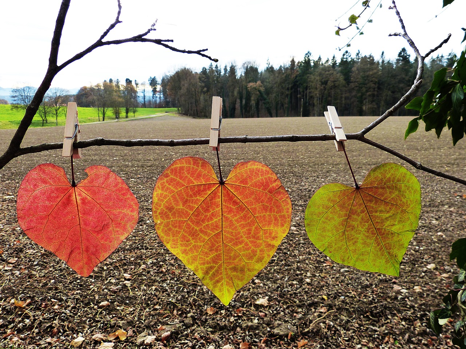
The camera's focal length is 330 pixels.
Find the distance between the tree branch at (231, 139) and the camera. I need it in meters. 0.186 meters.
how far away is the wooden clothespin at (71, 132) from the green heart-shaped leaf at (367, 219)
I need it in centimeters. 19.6 centimeters.
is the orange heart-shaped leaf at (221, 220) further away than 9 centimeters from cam Yep.
